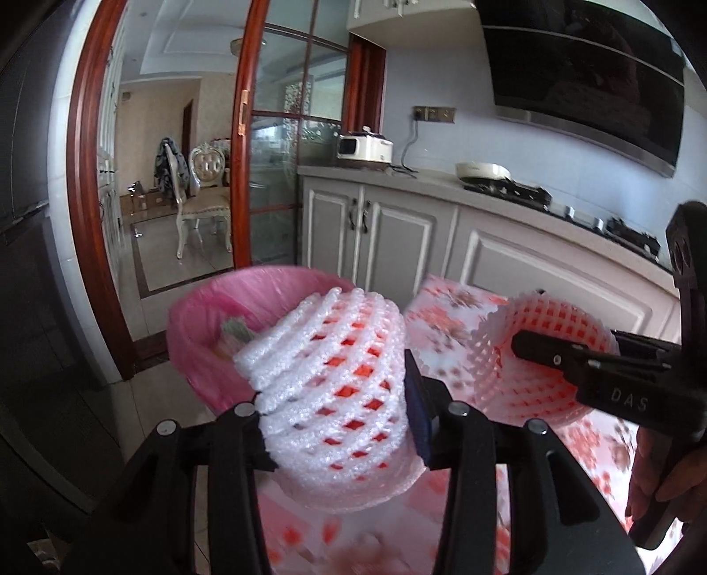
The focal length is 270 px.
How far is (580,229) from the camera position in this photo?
485 millimetres

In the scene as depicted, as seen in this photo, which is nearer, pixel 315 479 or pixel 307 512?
pixel 315 479

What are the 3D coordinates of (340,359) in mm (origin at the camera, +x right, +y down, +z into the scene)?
(-5, 24, 94)

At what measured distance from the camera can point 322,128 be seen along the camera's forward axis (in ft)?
4.426

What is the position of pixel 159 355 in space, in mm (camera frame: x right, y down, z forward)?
(-951, 316, 1063)

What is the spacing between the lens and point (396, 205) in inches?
35.26

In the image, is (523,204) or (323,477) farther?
(523,204)

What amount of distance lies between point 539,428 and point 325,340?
0.266ft

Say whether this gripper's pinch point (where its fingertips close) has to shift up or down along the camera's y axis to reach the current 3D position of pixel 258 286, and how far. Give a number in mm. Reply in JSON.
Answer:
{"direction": "up", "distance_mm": 42}

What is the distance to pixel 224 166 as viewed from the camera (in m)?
2.946

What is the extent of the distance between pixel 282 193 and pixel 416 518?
1.447m

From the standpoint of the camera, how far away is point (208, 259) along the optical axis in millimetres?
2124

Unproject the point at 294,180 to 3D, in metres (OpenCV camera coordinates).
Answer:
(-0.316, -0.600, 1.374)

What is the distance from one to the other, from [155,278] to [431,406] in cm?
231.1

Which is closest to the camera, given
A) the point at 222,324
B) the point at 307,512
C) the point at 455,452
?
the point at 455,452

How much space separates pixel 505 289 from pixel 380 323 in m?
0.743

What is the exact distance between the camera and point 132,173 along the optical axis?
3.450m

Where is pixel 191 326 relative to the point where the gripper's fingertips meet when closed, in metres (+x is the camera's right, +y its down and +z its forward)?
(-0.202, 0.010, 0.166)

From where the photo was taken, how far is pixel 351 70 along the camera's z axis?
1.224m

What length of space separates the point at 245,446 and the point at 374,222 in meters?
0.975

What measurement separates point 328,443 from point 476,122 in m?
1.448

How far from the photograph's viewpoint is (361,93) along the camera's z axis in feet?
4.376

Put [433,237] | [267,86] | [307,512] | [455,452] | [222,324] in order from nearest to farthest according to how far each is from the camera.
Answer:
1. [455,452]
2. [307,512]
3. [222,324]
4. [433,237]
5. [267,86]

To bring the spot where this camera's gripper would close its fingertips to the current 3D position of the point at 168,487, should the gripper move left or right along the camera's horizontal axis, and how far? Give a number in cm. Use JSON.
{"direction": "left", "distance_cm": 4.6}

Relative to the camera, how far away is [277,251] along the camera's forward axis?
4.850ft

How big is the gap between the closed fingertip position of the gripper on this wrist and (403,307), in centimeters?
90.3

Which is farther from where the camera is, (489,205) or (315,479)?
(489,205)
